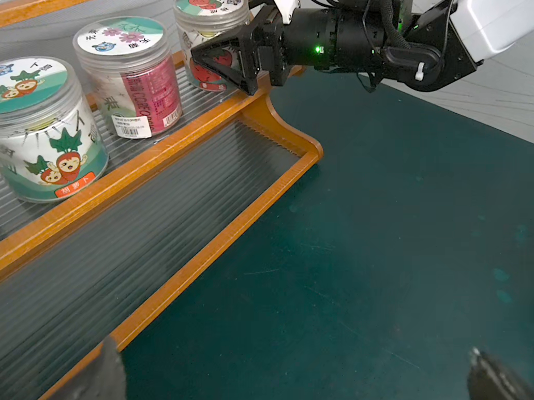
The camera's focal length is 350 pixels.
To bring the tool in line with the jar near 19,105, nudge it left.
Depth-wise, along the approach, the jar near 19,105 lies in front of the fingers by 180 mm.
